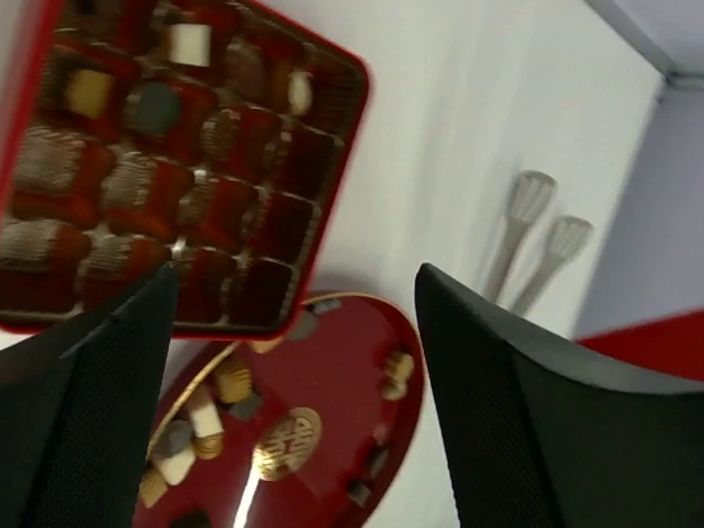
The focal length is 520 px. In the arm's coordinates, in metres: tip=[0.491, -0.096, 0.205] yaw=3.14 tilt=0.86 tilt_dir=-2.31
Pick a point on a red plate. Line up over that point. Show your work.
Red plate: at (323, 377)
Where the gripper would land: (99, 178)
Error right in the picture ≈ 0.172 m
Error up in the picture ≈ -0.201 m
Picture right, in the arm's axes = (cos(yaw), sin(yaw)) = (cos(3.14), sin(3.14)) = (-1.000, 0.002)
Picture up, in the arm's axes = (-sin(yaw), cos(yaw)) = (-0.002, -1.000)
Move = error right * picture right + error up * picture up = 0.172 * (-1.000, 0.002) + (-0.201) * (-0.002, -1.000) = (-0.172, 0.201) m
New position = tip + move = (0.491, -0.096) + (-0.172, 0.201) = (0.319, 0.105) m
Length of the move = sqrt((-0.172)^2 + 0.201^2) = 0.265 m
Already lined up (within 0.02 m)? 0.265 >= 0.02, so no
